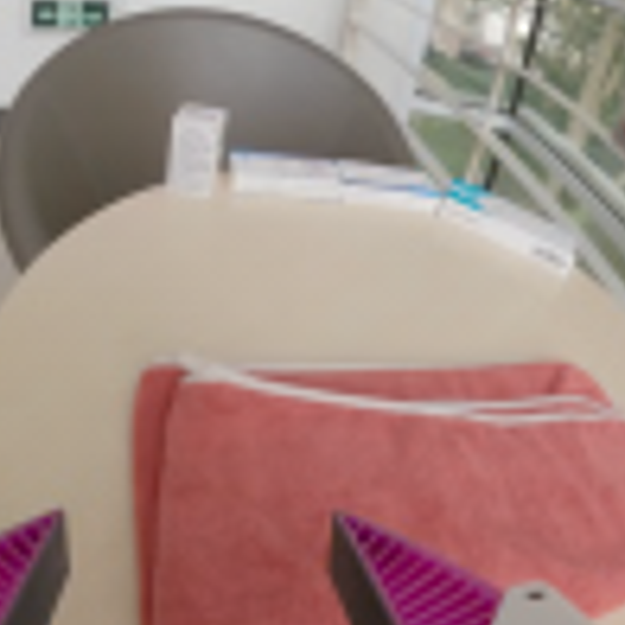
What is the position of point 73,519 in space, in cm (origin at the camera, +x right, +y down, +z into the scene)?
(-11.3, 10.2, 24.1)

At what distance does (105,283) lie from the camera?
382 mm

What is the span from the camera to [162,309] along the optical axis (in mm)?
375

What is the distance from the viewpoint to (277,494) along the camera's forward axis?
26.0 cm

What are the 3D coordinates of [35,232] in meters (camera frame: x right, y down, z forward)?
(-0.426, -0.126, 0.786)

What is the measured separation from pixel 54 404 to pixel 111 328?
0.074 metres

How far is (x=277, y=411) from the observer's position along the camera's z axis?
0.301 meters

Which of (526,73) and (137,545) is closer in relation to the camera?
(137,545)

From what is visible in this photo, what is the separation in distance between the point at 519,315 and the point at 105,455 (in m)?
0.357

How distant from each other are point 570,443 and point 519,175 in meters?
0.764

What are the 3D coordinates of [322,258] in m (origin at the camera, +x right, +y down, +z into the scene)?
(0.009, -0.045, 0.465)

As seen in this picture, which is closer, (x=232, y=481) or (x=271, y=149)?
(x=232, y=481)

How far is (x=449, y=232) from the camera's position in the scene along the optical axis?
551mm

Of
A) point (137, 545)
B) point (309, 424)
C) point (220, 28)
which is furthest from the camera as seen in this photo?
point (220, 28)

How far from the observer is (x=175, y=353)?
0.344m

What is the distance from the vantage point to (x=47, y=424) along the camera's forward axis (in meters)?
0.280

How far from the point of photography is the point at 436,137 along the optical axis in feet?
9.185

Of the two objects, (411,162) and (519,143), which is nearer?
(411,162)

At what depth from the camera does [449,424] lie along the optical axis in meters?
0.325

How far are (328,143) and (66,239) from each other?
811 millimetres

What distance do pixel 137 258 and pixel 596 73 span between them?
99.02 inches

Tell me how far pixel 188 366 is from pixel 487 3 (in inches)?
102.35

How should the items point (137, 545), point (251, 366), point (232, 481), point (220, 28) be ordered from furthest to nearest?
point (220, 28) > point (251, 366) > point (232, 481) > point (137, 545)
